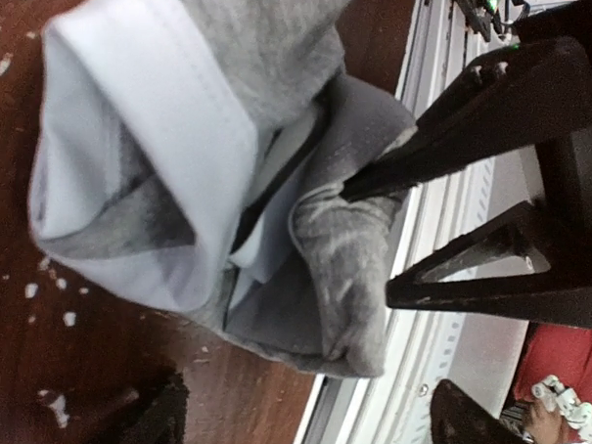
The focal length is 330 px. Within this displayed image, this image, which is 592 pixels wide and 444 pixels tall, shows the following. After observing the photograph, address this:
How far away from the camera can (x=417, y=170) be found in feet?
0.26

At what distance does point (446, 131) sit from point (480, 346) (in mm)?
306

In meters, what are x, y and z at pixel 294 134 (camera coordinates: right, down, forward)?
(-0.001, -0.026, 0.095)

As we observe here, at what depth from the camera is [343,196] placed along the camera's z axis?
0.303ft

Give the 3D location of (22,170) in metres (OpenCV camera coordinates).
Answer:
(-0.069, -0.013, 0.062)

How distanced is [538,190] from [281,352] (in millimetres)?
115

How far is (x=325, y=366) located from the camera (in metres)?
0.08

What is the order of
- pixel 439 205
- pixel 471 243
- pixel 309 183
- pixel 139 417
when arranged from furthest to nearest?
1. pixel 439 205
2. pixel 471 243
3. pixel 309 183
4. pixel 139 417

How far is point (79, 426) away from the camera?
0.236 feet

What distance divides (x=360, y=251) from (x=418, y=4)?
19.2cm

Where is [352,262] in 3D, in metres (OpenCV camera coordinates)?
(0.014, 0.010, 0.080)

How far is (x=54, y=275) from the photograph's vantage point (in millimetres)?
70

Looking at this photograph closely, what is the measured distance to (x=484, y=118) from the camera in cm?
6.5

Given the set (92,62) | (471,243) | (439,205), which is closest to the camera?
(92,62)

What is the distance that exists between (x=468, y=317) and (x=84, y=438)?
27.6cm

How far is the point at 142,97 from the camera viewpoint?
4.3 cm

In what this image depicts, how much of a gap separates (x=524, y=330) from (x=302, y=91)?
2.118 feet

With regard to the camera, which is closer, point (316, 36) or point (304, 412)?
point (316, 36)

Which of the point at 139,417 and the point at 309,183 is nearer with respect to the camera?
the point at 139,417

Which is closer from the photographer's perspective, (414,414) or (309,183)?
(309,183)

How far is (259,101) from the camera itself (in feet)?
0.21

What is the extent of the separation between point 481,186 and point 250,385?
23.3cm

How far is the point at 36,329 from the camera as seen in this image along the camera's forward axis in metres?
0.07
